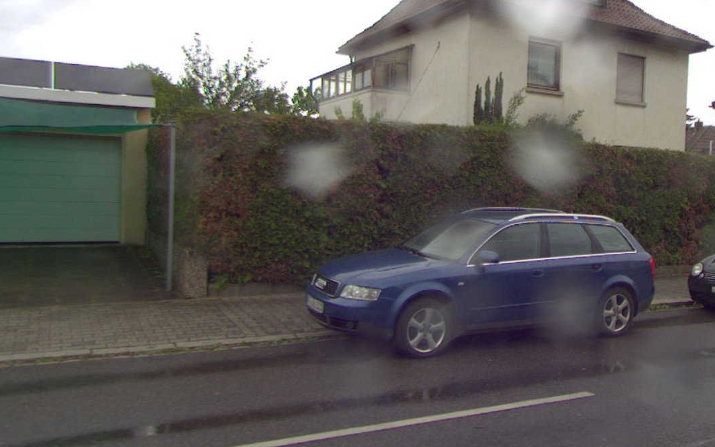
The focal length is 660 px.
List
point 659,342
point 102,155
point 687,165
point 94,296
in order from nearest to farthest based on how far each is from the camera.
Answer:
point 659,342
point 94,296
point 687,165
point 102,155

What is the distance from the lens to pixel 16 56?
1383cm

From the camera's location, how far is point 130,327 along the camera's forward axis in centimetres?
782

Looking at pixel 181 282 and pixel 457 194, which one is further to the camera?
pixel 457 194

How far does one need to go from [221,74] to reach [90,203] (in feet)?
18.0

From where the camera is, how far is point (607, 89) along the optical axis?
19946mm

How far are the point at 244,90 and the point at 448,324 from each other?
13345 millimetres

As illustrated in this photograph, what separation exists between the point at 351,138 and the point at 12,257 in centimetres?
620

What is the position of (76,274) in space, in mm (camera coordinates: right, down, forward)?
(-4140, 727, 10606)

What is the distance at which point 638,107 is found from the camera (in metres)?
20.6

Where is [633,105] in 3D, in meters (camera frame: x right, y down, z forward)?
(8.89, -3.66, 20.41)

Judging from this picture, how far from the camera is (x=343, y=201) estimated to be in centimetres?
1006

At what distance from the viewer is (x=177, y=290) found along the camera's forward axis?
385 inches

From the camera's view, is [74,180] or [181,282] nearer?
[181,282]

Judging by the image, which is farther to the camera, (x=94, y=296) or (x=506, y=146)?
(x=506, y=146)

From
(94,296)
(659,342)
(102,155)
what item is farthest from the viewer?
(102,155)

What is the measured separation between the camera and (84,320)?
8008 millimetres

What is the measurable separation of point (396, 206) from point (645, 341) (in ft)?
14.6

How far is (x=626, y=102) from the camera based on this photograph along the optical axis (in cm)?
2024

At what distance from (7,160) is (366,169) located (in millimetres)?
7519

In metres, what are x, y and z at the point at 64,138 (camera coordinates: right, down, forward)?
(-5.65, -1.60, 13.85)

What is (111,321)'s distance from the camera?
7937 millimetres

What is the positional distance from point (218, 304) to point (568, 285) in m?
4.59
